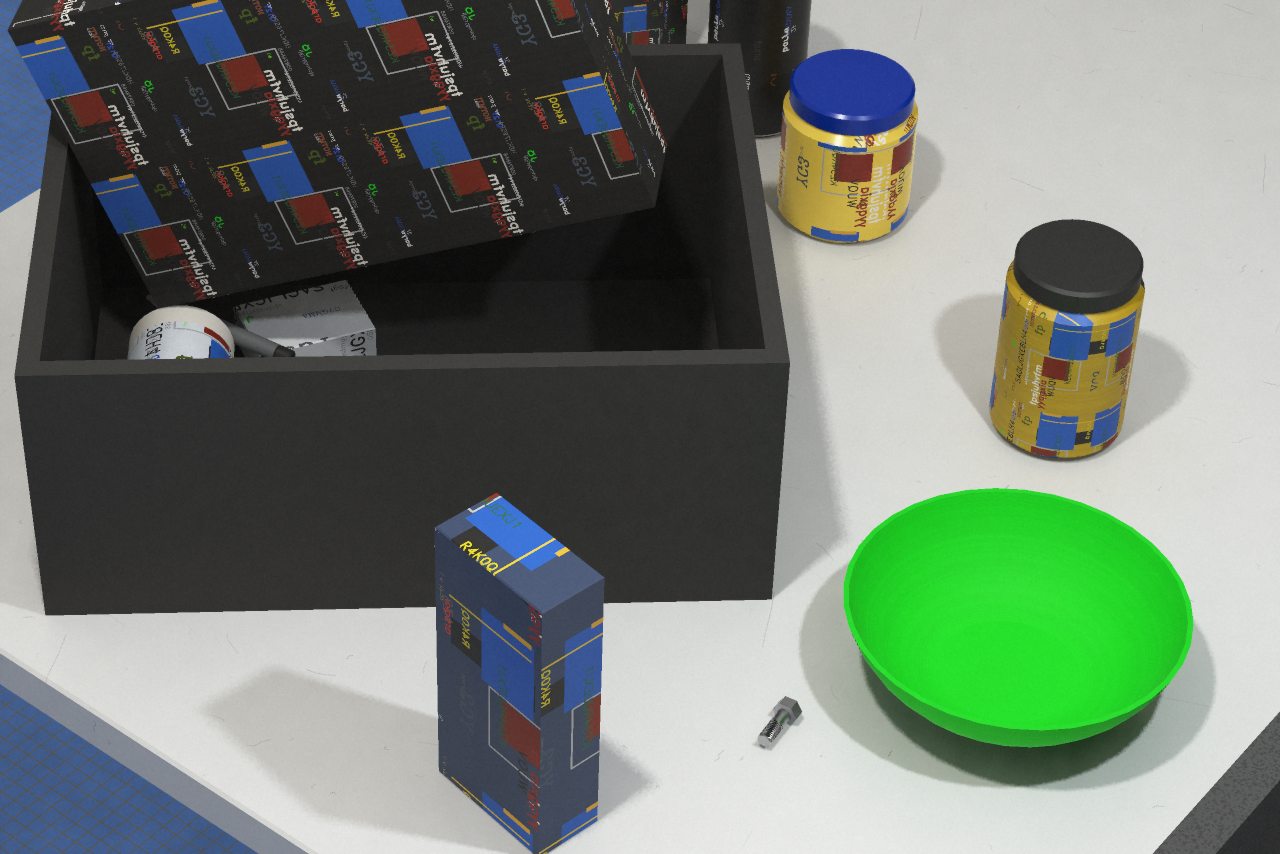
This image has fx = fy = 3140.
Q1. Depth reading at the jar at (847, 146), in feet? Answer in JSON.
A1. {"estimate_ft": 6}

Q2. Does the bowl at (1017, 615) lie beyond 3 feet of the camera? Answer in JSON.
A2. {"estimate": true}

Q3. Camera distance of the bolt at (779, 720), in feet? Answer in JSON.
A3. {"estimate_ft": 5}

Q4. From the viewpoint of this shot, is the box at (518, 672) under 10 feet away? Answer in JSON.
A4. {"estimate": true}

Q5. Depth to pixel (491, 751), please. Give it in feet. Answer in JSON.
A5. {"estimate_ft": 5}

